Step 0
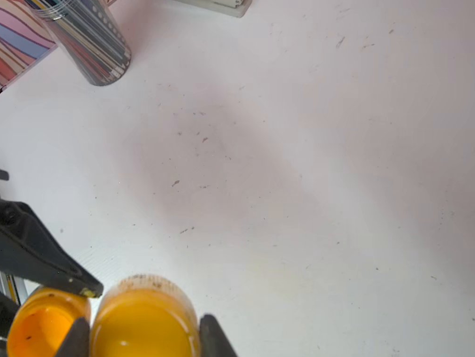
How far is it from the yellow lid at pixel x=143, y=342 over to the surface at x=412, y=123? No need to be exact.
377 millimetres.
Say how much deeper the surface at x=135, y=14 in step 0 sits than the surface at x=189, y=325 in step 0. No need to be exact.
391 millimetres.
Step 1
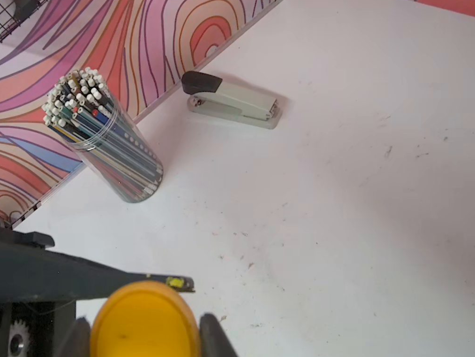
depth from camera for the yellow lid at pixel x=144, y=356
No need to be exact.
95 millimetres.
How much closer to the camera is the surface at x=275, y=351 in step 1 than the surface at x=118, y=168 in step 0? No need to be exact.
55 millimetres.
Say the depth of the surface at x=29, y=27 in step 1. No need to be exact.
400 millimetres.
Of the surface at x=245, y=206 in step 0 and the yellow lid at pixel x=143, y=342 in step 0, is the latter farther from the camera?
No.
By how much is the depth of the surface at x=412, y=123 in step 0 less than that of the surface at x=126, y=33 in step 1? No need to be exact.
116 millimetres.
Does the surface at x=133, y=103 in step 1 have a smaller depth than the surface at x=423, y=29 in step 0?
No.
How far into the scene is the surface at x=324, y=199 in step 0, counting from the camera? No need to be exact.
373 millimetres.
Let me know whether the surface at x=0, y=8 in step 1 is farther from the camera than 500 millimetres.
No.
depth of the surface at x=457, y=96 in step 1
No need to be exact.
443 millimetres.
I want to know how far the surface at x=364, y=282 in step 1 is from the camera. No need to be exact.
364 millimetres.
